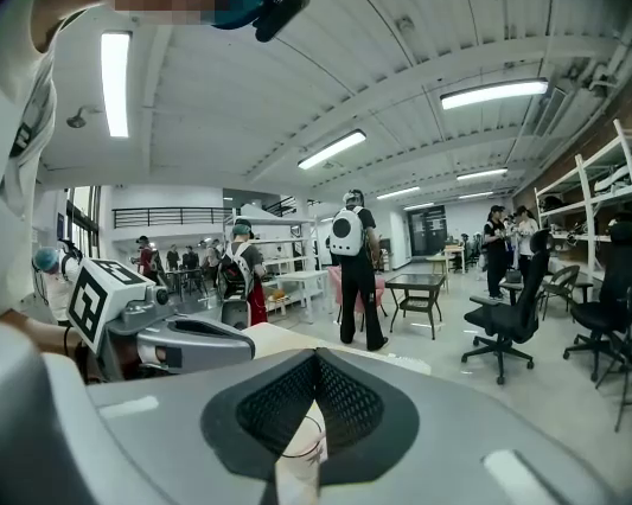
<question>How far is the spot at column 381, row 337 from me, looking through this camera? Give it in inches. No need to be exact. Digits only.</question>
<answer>68</answer>
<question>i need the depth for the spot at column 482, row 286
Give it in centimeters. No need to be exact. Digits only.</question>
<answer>304</answer>
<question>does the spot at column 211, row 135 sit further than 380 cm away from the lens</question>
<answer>No.</answer>
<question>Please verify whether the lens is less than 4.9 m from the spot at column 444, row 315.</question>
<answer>Yes.</answer>
